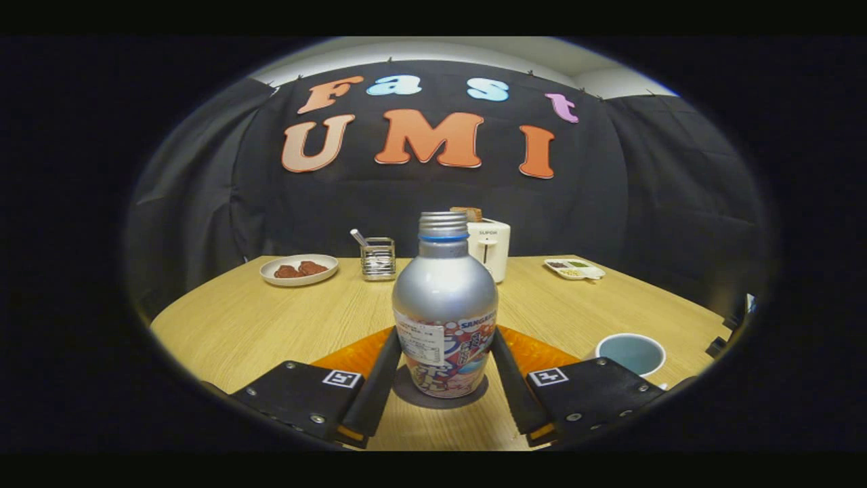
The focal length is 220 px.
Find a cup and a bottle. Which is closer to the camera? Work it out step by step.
Cup: pixel (377, 253), depth ≈ 48.6 cm
Bottle: pixel (443, 293), depth ≈ 10.5 cm
Comparison: 10.5 < 48.6
Closer: bottle
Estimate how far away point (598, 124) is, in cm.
63.2
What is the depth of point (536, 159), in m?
0.698
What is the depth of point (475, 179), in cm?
71.9
